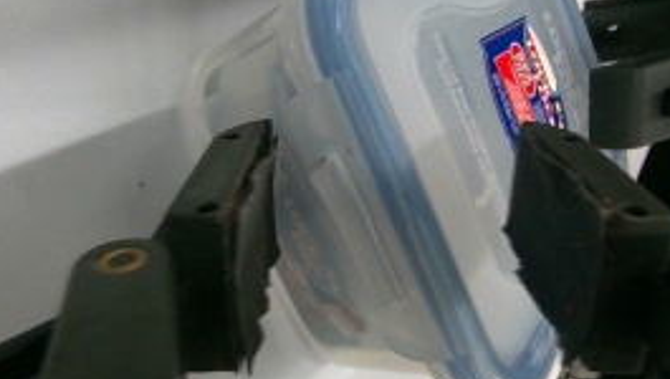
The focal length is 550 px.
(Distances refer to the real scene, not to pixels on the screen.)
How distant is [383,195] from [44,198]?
0.059m

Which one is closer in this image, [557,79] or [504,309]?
[504,309]

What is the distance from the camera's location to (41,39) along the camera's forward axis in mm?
100

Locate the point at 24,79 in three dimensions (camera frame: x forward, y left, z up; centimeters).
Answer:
(9.7, 5.5, 2.0)

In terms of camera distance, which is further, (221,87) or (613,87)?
(613,87)

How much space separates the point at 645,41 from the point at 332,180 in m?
0.171

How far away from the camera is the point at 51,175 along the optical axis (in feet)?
0.322

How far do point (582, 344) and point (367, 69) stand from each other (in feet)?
0.165

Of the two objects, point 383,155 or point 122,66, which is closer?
point 383,155

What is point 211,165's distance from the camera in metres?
0.080

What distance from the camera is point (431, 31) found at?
0.335 feet

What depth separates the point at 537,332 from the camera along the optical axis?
9.9 cm

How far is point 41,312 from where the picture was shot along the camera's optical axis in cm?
9.4

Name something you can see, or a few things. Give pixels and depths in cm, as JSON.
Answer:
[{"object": "container", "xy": [415, 74], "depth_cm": 9.7}]

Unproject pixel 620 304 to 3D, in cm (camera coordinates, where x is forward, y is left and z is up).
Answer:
(7.1, -3.7, -1.5)

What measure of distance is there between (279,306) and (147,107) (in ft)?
0.175

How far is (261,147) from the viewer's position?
8.6cm

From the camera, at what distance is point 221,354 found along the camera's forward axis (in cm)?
7.4
